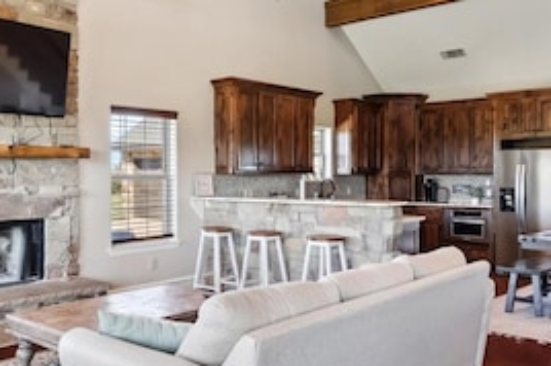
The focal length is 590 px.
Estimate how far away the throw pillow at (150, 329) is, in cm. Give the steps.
Edge pixels: (97, 323), (185, 338)
Real size ≈ 36.4 cm
Size in pixels = sqrt((185 - 97)^2 + (338 - 323)^2) = 89 px
Distance from the camera = focal length * real size / size in pixels = 590 * 36.4 / 89 = 241.3 cm
